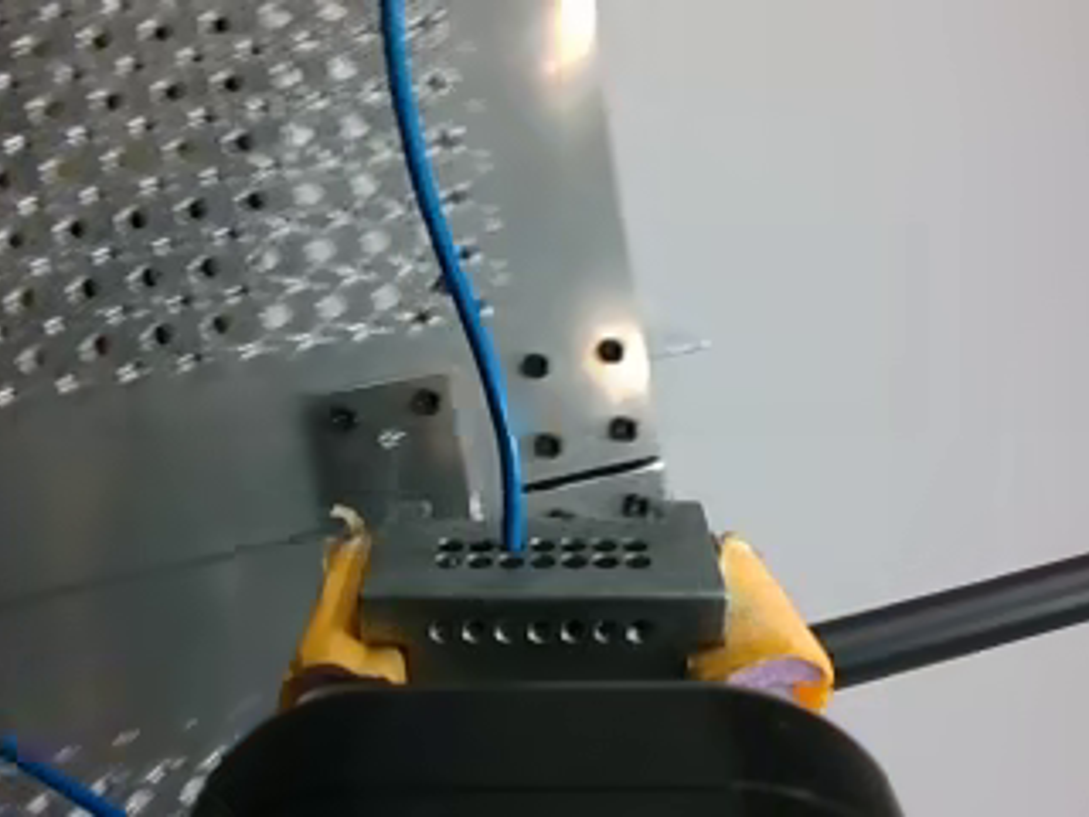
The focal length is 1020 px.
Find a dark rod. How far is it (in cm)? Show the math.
Pixel: (1026, 597)
Edges: (1027, 571), (1043, 630)
Apparent span = √((1043 - 1027)² + (630 - 571)²) = 61 px
Physical span ≈ 2.7 cm
Depth = focal length × physical span / apparent span = 1020 × 2.7 / 61 = 45.1 cm
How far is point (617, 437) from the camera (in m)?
0.39
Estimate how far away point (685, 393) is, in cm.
43.4
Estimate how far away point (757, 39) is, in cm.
42.5
